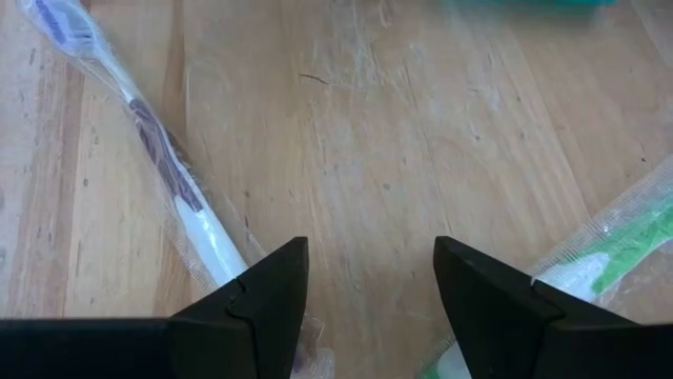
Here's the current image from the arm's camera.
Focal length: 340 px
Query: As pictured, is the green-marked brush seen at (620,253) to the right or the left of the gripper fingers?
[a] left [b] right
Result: b
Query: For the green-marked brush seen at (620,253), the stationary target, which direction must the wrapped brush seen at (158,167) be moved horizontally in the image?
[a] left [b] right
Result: b
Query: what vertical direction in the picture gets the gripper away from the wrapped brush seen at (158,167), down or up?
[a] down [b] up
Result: a
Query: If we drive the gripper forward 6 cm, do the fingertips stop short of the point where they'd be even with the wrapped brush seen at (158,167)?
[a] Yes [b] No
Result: b
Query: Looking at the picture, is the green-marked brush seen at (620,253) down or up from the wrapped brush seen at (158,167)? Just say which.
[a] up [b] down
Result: b
